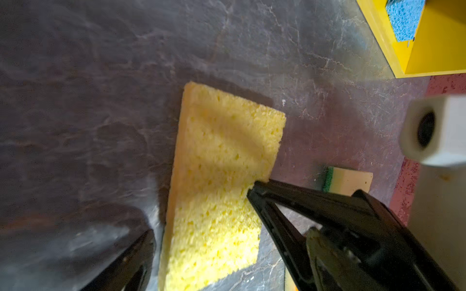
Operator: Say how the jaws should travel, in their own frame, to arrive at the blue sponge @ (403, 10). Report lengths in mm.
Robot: You'd move 210 mm right, 134 mm up and 179 mm forward.
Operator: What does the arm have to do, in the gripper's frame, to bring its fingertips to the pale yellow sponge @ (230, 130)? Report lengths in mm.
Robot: About 1 mm right, 48 mm up and 35 mm forward.
